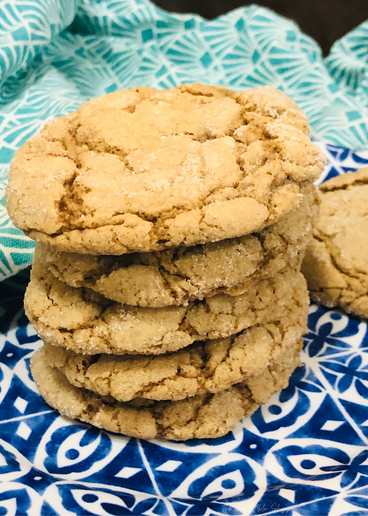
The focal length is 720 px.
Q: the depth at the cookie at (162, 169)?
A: It's 17.4 centimetres away.
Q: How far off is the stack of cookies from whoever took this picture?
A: Somewhere near 17.8 centimetres.
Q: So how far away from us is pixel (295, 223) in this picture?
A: Roughly 18.6 centimetres.
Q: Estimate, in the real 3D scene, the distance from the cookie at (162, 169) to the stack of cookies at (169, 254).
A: About 2.1 centimetres.
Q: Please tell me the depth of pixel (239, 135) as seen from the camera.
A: It's about 18.5 centimetres away.
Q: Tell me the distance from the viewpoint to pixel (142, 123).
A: 19.0 centimetres from the camera.
